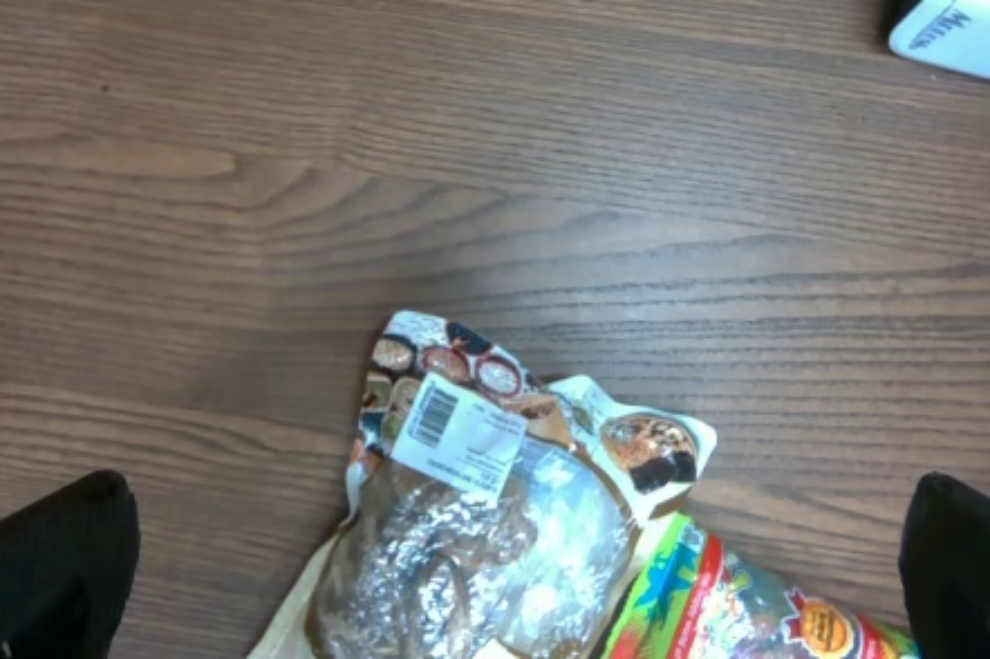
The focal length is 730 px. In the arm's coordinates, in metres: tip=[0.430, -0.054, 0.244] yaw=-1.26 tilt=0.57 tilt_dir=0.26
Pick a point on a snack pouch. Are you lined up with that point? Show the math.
Snack pouch: at (522, 478)
Spot straight below the gripper: (492, 392)
Gap right in the image ≈ 0.013 m
Gap up in the image ≈ -0.036 m
Image right, in the arm's axes = (cos(yaw), sin(yaw)) = (cos(-1.26), sin(-1.26)) = (0.306, -0.952)
Image up, in the arm's axes = (-sin(yaw), cos(yaw)) = (0.952, 0.306)
Move = gap right × image right + gap up × image up = 0.013 × (0.306, -0.952) + (-0.036) × (0.952, 0.306) = (-0.030, -0.023) m
New position = tip + move = (0.430, -0.054) + (-0.030, -0.023) = (0.400, -0.077) m
Distance to move = √((-0.030)² + (-0.023)²) = 0.038 m
Lined up (within 0.02 m)? 0.038 ≥ 0.02, so no
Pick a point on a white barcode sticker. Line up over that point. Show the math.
White barcode sticker: at (458, 442)
Spot straight below the gripper: (492, 392)
Gap right in the image ≈ -0.015 m
Gap up in the image ≈ -0.020 m
Image right, in the arm's axes = (cos(yaw), sin(yaw)) = (cos(-1.26), sin(-1.26)) = (0.306, -0.952)
Image up, in the arm's axes = (-sin(yaw), cos(yaw)) = (0.952, 0.306)
Move = gap right × image right + gap up × image up = -0.015 × (0.306, -0.952) + (-0.020) × (0.952, 0.306) = (-0.024, 0.008) m
New position = tip + move = (0.430, -0.054) + (-0.024, 0.008) = (0.406, -0.046) m
Distance to move = √((-0.024)² + 0.008²) = 0.025 m
Lined up to begin with (within 0.02 m)? 0.025 ≥ 0.02, so no
